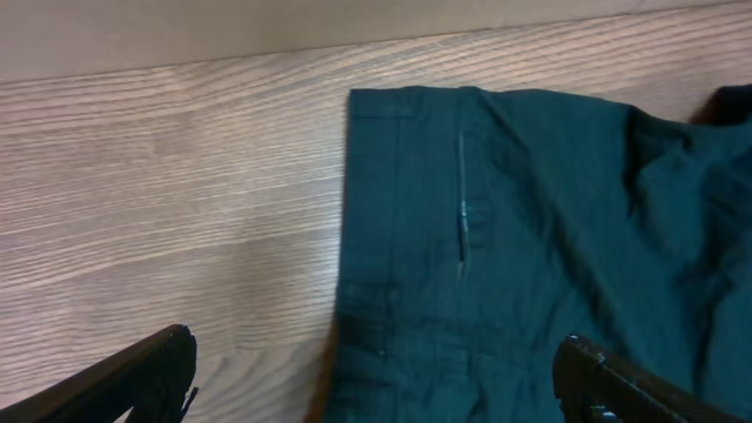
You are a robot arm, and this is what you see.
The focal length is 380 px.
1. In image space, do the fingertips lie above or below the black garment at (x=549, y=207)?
Below.
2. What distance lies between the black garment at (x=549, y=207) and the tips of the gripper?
29.0 cm.
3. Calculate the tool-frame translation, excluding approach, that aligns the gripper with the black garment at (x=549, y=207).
Right by 15.3 cm, down by 7.3 cm.
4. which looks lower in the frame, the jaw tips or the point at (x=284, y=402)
The point at (x=284, y=402).
